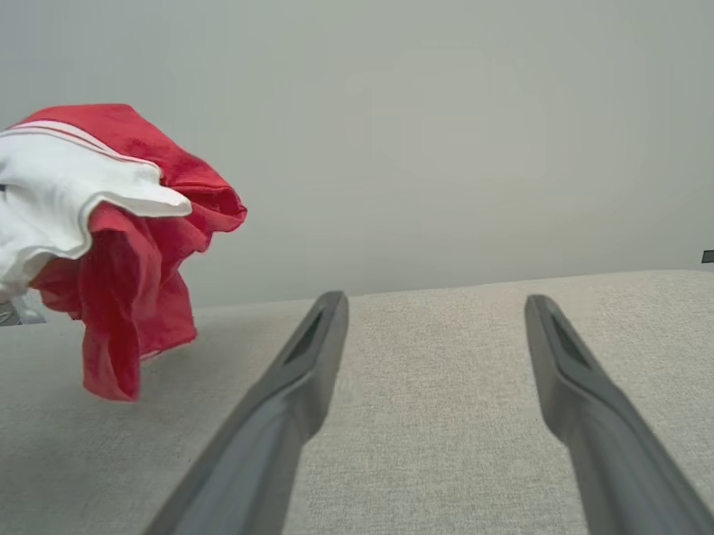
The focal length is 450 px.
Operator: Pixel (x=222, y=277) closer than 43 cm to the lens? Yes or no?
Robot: no
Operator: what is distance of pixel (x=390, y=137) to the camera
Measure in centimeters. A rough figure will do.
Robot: 59 cm
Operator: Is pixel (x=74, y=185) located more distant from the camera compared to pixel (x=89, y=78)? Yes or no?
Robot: no
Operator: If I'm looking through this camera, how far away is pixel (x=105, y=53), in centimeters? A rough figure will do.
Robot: 62 cm
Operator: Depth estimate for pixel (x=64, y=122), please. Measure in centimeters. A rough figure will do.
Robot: 28 cm
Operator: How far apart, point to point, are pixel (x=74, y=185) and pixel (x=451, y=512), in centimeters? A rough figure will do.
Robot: 25 cm
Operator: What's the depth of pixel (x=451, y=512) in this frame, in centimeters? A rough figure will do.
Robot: 23 cm
